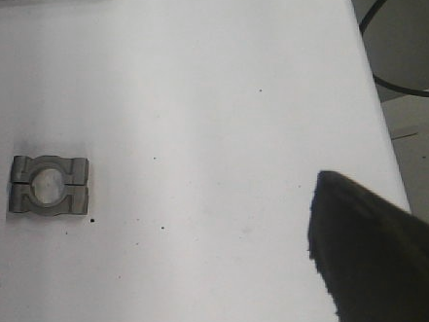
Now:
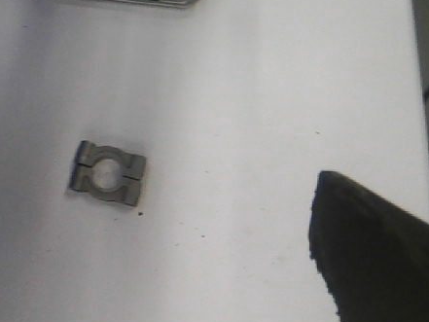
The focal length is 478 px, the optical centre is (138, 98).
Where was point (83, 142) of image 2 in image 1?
[15, 158]
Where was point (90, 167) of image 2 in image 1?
[29, 184]
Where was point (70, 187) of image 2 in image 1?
[10, 210]
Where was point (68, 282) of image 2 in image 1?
[27, 314]
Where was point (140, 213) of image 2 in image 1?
[92, 220]
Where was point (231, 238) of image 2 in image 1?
[193, 227]
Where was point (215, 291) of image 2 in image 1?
[187, 287]
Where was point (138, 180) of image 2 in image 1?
[83, 185]
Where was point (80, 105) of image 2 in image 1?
[6, 117]
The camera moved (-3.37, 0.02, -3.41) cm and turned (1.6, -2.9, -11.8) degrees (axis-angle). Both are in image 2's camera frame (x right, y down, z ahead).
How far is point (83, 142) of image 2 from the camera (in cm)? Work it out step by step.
In image 1: (15, 158)
Lens distortion: small
Without the rotation = (15, 158) rotated by (-1.6, 2.9, 11.8) degrees = (29, 147)
Parallax in x = 29 - 83 = -54 px
Pixels from centre = 29 - 138 = -109 px
Depth = (focal length × move right - pixels from centre × move ahead) / parallax = (478 × (-3.37) - (-109) × (-3.41)) / (-54) = (-1610.86 - 371.69) / (-54) = -1982.55 / (-54) = 36.7 cm
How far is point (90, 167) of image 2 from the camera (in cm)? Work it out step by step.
In image 1: (29, 184)
Lens distortion: small
Without the rotation = (29, 184) rotated by (-1.6, 2.9, 11.8) degrees = (37, 175)
Parallax in x = 37 - 90 = -53 px
Pixels from centre = 37 - 138 = -101 px
Depth = (focal length × move right - pixels from centre × move ahead) / parallax = (478 × (-3.37) - (-101) × (-3.41)) / (-53) = (-1610.86 - 344.41) / (-53) = -1955.27 / (-53) = 36.9 cm
